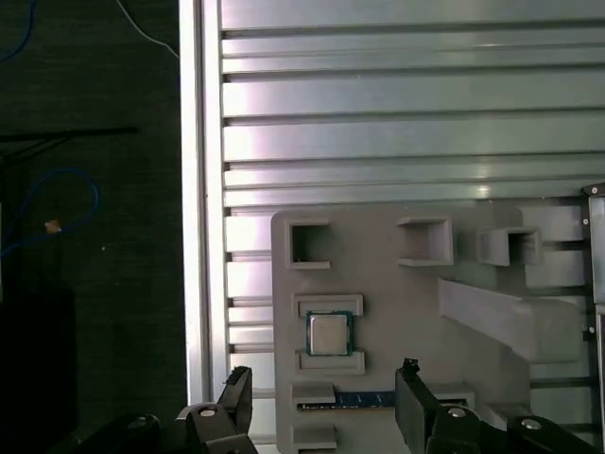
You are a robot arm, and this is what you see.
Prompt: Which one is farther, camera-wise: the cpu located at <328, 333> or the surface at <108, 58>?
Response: The surface at <108, 58>

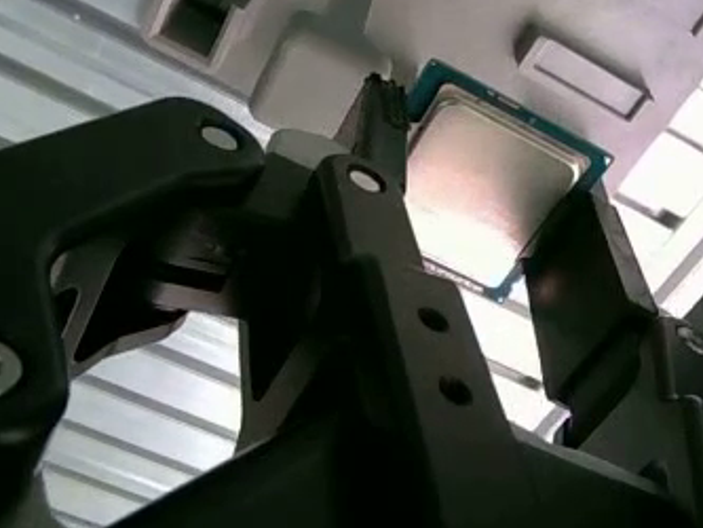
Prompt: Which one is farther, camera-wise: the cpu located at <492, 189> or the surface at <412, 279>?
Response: The cpu located at <492, 189>

